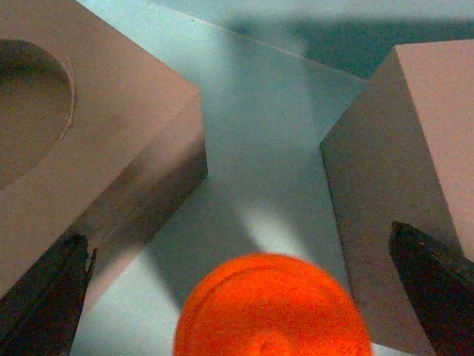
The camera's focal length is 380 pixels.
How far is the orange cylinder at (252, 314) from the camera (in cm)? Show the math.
Real span: about 4.1 cm
Opposite edges: (181, 314), (359, 314)
Span in pixels = 359 - 181 = 178 px
Depth = focal length * real span / span in pixels = 380 * 4.1 / 178 = 8.8 cm
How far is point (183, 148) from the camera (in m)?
0.129
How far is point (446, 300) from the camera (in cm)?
8.1
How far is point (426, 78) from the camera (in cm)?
10.8
